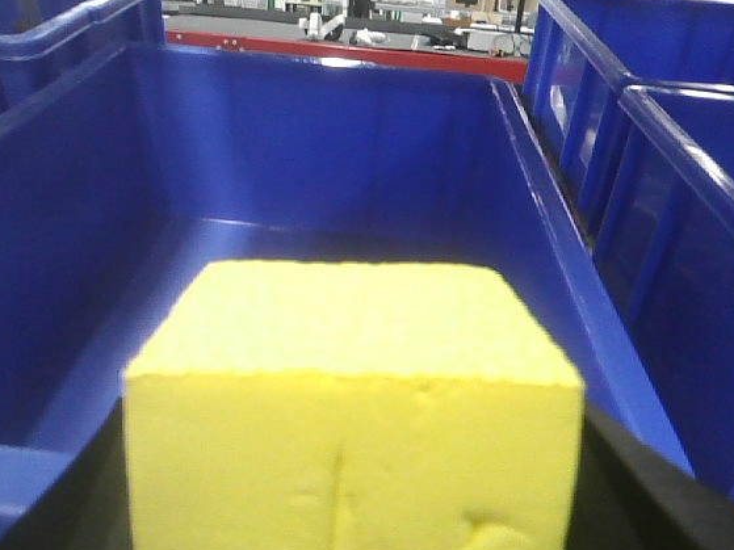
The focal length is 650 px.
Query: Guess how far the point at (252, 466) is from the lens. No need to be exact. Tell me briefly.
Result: The point at (252, 466) lies at roughly 0.07 meters from the camera.
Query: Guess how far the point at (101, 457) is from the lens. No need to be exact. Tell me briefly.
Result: The point at (101, 457) lies at roughly 0.09 meters from the camera.
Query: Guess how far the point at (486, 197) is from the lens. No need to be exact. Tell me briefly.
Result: The point at (486, 197) lies at roughly 0.56 meters from the camera.
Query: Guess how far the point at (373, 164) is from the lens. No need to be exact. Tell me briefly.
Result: The point at (373, 164) lies at roughly 0.64 meters from the camera.
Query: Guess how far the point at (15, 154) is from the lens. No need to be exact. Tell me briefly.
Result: The point at (15, 154) lies at roughly 0.41 meters from the camera.
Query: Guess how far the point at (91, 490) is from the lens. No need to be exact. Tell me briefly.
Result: The point at (91, 490) lies at roughly 0.08 meters from the camera.
